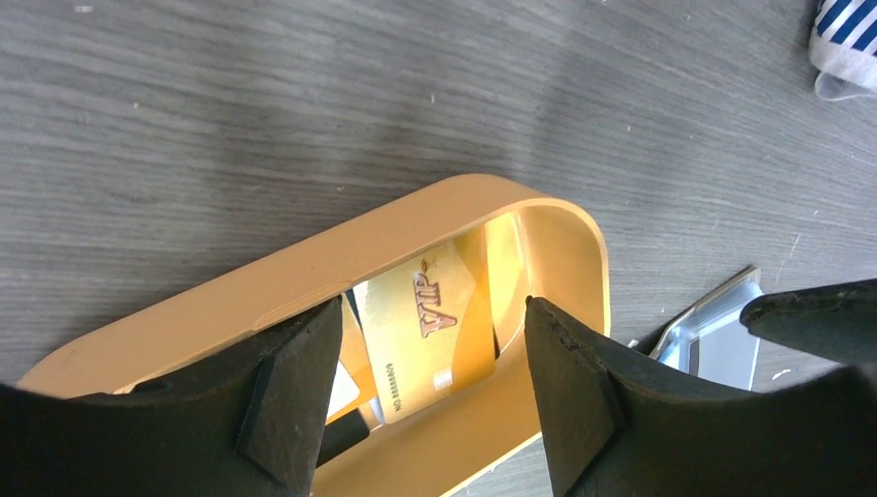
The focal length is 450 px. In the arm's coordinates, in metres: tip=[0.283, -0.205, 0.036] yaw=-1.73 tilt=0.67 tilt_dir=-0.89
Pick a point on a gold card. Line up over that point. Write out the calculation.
Gold card: pixel (424, 300)
Where the gripper would land: (414, 289)
Error right in the picture ≈ 0.004 m
Error up in the picture ≈ -0.005 m
Picture right, in the arm's axes = (cos(yaw), sin(yaw)) = (cos(-1.73), sin(-1.73)) = (-0.159, -0.987)
Picture up, in the arm's axes = (-sin(yaw), cos(yaw)) = (0.987, -0.159)
Move = error right · picture right + error up · picture up = 0.004 · (-0.159, -0.987) + (-0.005) · (0.987, -0.159) = (-0.006, -0.003) m
Target = tip + move = (0.283, -0.205) + (-0.006, -0.003) = (0.277, -0.208) m
Length of the move = √((-0.006)² + (-0.003)²) = 0.007 m
Lined up already (within 0.02 m)? 0.007 < 0.02, so yes
